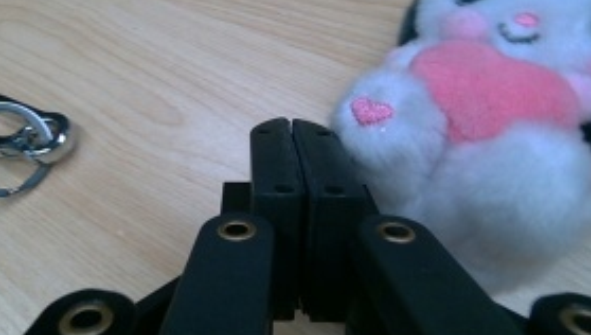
Which is farther away in this picture, the plush toy seen at (x=534, y=87) or the point at (x=215, y=196)? Format: JSON Answer: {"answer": "point at (x=215, y=196)"}
depth from camera for the point at (x=367, y=202)
Answer in centimetres. Format: JSON Answer: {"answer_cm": 8.4}
camera to the point at (x=234, y=73) distance pls
Answer in centimetres. Format: JSON Answer: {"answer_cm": 16.0}
The point at (x=460, y=54) — depth (centimetres)? Format: JSON Answer: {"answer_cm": 11.3}
Which is nearest the camera out of the point at (x=505, y=143) and the point at (x=238, y=280)? Format: JSON Answer: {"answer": "point at (x=238, y=280)"}
What is the depth value of the point at (x=500, y=119) (centimetres)? Format: JSON Answer: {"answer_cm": 10.5}
